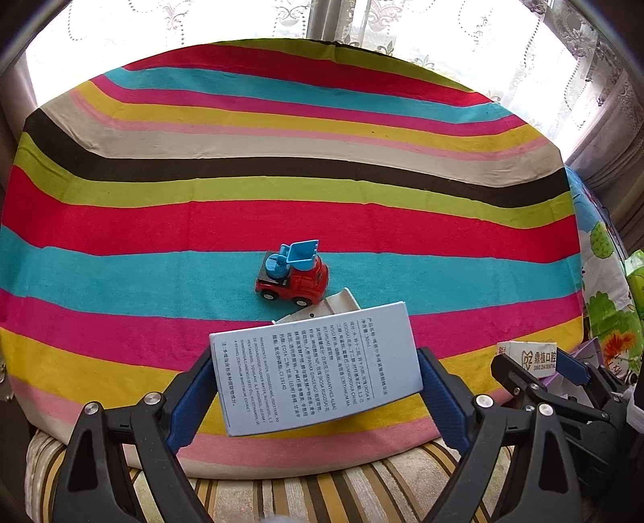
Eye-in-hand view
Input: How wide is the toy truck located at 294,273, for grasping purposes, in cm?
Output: Approx. 5.1 centimeters
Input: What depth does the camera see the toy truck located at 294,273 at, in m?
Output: Approx. 0.175 meters
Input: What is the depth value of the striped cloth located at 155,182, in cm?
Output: Approx. 24.5 centimeters
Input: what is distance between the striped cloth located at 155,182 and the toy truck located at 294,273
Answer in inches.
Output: Approx. 9.1 inches
